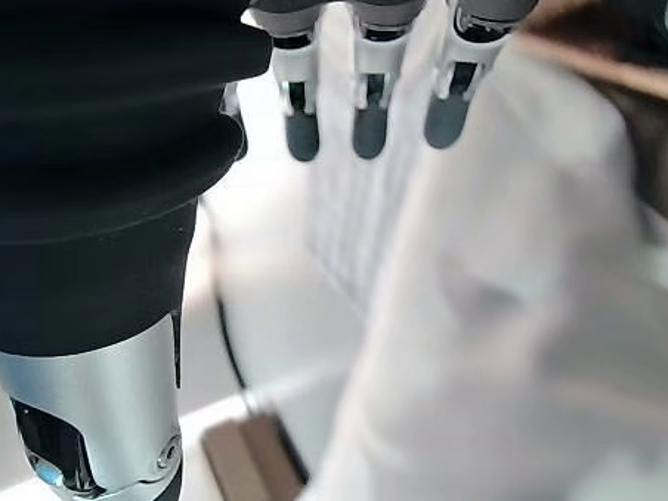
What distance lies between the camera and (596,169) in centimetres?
35.2

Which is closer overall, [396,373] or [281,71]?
[281,71]

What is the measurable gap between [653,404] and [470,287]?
0.12 metres

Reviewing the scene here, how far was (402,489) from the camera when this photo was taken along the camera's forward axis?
0.33 metres

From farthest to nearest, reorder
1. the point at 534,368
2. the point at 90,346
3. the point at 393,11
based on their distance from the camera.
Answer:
the point at 534,368
the point at 393,11
the point at 90,346

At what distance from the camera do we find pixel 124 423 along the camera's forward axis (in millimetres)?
79

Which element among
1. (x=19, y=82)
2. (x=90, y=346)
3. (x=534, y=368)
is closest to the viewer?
(x=19, y=82)

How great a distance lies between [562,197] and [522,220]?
0.03 m

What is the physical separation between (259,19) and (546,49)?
1.028 ft

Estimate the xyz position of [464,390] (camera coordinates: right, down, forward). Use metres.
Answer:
(0.084, 0.091, 0.306)

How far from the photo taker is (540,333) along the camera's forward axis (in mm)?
308

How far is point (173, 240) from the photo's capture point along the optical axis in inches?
2.80

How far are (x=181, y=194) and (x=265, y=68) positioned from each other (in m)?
0.02

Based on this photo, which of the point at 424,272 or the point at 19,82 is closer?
the point at 19,82

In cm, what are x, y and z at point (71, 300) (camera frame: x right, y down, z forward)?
(-3.7, 0.7, 6.4)

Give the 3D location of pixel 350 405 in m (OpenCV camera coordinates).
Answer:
(0.014, 0.125, 0.371)

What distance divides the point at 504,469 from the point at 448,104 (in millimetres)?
226

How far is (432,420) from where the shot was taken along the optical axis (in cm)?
31.5

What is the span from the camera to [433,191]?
0.36m

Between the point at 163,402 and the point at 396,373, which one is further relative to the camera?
the point at 396,373

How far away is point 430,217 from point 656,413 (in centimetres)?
17.9

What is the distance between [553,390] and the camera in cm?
29.0

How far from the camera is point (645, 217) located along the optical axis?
350 millimetres
